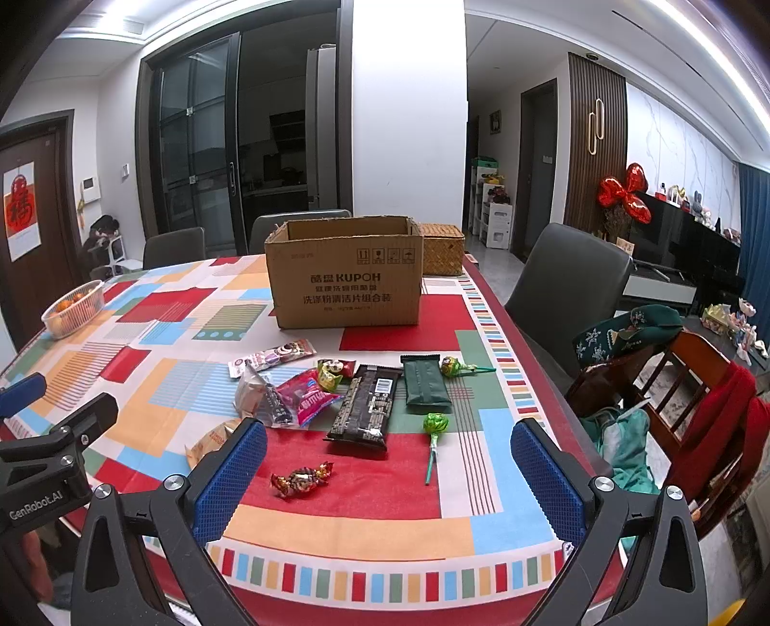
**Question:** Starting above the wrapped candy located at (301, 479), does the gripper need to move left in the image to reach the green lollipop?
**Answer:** no

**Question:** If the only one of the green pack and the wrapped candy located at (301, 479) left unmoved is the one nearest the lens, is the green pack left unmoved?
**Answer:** no

